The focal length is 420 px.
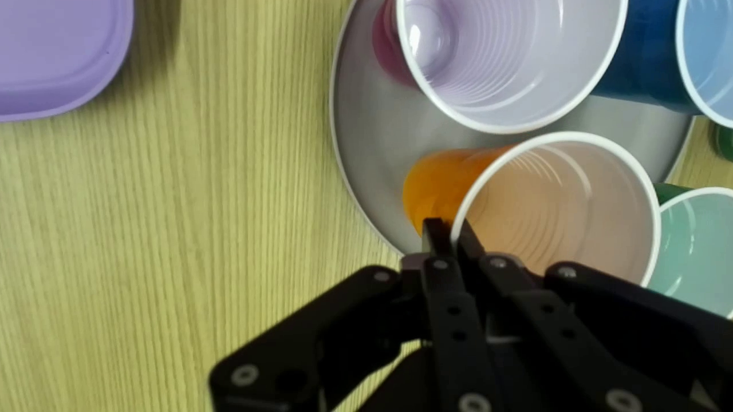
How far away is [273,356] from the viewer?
91mm

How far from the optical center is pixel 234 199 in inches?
10.80

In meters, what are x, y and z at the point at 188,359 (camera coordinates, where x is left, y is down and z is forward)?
(0.130, 0.111, 0.302)

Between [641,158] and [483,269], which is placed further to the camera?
[641,158]

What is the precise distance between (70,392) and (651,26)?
406mm

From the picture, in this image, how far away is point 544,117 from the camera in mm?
182

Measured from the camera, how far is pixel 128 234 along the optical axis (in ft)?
0.881

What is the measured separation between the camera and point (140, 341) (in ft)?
0.955

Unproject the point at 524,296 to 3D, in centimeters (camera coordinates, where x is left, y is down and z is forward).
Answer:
(-3.9, 2.3, 10.5)

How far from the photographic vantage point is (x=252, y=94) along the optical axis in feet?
0.845

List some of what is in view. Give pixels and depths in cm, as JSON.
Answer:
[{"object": "magenta cup", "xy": [507, 60], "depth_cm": 22.4}, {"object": "grey plate", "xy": [373, 132], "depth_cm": 27.3}, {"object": "green cup", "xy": [695, 246], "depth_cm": 23.4}, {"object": "blue cup", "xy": [650, 63], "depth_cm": 18.6}, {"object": "purple tray", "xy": [58, 52], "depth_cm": 23.1}, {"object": "orange cup", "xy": [553, 200], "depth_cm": 20.6}]

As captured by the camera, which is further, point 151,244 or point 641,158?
point 641,158

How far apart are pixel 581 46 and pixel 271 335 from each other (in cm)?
17.3

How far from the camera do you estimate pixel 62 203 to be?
0.256 metres

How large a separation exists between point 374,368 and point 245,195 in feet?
0.606

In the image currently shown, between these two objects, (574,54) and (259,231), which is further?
(259,231)

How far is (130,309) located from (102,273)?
3.1 centimetres

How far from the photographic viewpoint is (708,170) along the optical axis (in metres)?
0.343
